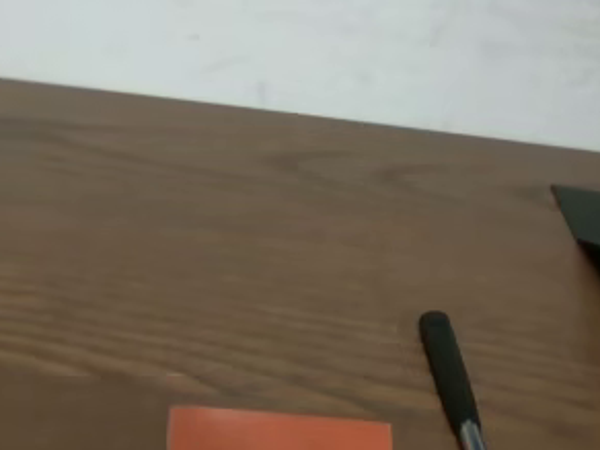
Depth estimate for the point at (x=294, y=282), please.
40.5 centimetres
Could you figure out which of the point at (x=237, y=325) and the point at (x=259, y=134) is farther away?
the point at (x=259, y=134)
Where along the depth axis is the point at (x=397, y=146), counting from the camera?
57.9 centimetres
